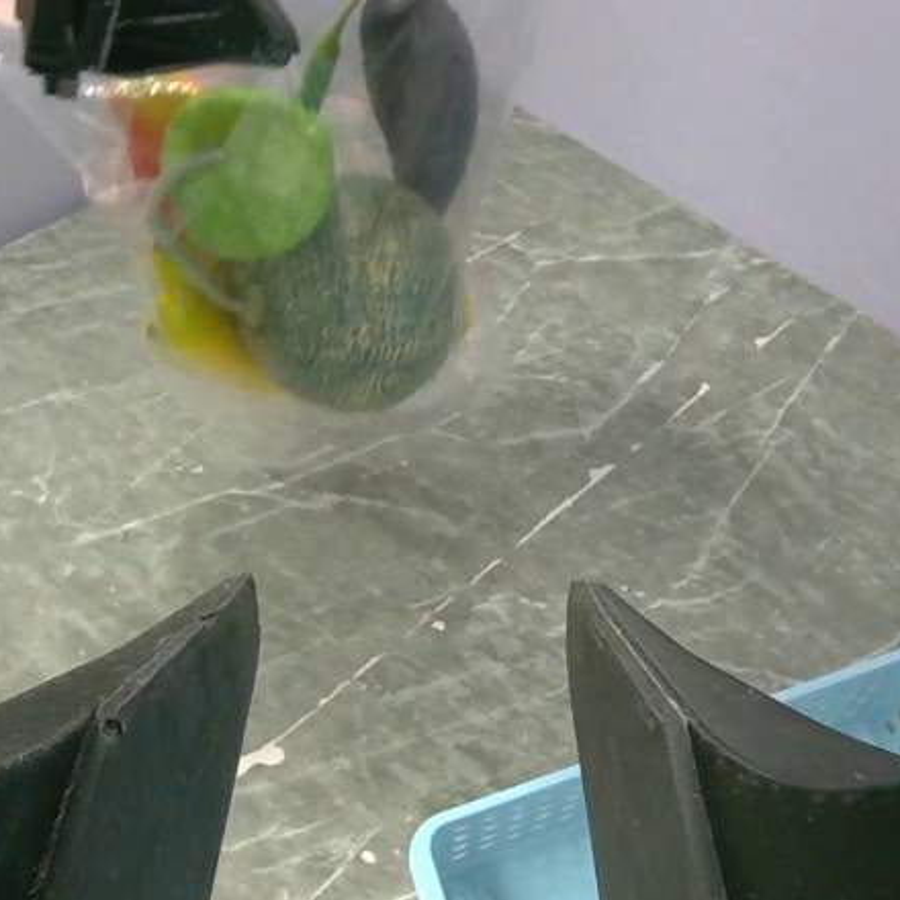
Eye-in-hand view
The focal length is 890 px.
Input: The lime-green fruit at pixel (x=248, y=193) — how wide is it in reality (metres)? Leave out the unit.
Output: 0.069
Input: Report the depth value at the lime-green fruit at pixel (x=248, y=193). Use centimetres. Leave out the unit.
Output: 37.0
